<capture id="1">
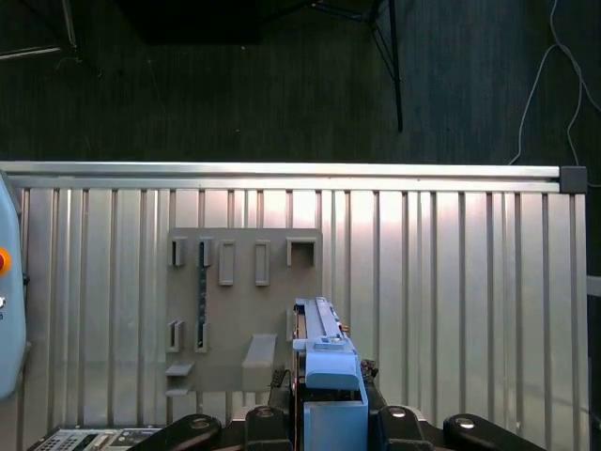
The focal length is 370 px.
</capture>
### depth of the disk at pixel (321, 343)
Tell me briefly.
Maybe 14.1 cm.

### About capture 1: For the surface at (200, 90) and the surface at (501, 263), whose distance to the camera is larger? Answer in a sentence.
I think the surface at (200, 90).

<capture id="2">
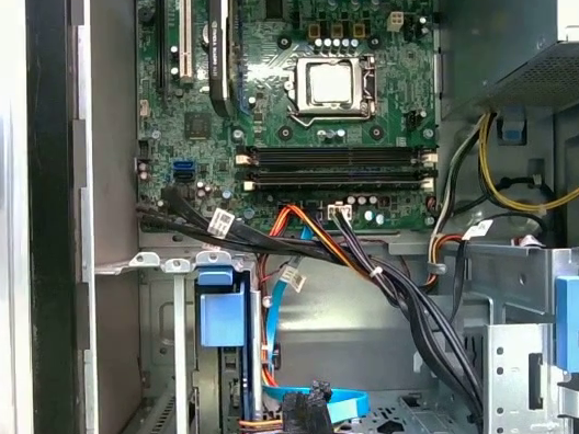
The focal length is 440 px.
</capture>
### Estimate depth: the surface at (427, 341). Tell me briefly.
26.0 cm, roughly.

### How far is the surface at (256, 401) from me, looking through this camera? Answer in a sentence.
It's roughly 22.3 cm from the lens.

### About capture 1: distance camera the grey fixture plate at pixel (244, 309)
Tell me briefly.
Looks like 49.1 cm.

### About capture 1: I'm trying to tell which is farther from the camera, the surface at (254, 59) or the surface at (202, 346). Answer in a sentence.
It's the surface at (254, 59).

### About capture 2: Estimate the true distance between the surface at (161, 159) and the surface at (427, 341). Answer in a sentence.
It comes to 24.3 cm.

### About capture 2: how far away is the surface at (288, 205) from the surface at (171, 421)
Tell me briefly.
Somewhere around 17.6 cm.

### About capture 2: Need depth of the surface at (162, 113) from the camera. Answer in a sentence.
I'd estimate 35.7 cm.

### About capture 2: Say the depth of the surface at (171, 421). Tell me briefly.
Close to 29.3 cm.

